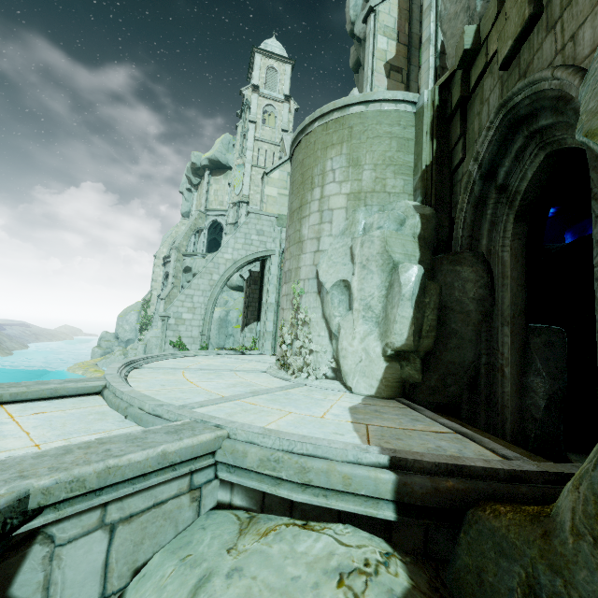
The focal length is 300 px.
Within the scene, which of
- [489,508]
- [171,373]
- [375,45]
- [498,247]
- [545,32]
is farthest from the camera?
[375,45]

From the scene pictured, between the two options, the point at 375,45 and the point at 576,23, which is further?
the point at 375,45

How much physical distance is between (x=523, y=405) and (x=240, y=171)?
37.3 m

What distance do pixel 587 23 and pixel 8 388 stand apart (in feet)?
30.3

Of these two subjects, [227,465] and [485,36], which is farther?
[485,36]

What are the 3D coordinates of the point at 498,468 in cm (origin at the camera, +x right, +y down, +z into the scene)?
(191, 162, 286)

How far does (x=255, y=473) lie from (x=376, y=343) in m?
4.17

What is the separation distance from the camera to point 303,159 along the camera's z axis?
9328mm

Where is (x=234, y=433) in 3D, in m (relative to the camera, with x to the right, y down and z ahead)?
(-0.75, 1.54, 3.44)

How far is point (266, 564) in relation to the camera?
8.18 feet

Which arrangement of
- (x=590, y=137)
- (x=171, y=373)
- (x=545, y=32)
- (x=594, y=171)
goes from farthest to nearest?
(x=171, y=373) > (x=545, y=32) > (x=594, y=171) > (x=590, y=137)

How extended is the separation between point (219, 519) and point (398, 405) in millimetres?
4134

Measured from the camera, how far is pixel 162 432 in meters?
3.26

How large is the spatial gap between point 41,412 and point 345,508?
4.42 m

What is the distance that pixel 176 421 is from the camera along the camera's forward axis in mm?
3850

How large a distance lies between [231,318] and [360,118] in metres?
25.6

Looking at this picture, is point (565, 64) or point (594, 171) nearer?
point (594, 171)

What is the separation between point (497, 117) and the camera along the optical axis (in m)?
5.45

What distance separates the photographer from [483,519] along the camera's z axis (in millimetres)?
2537

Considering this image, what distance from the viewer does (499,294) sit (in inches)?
243

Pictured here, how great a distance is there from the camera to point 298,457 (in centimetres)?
308

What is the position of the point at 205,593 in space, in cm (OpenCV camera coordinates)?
(-71, 224, 228)

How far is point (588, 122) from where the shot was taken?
7.79 ft
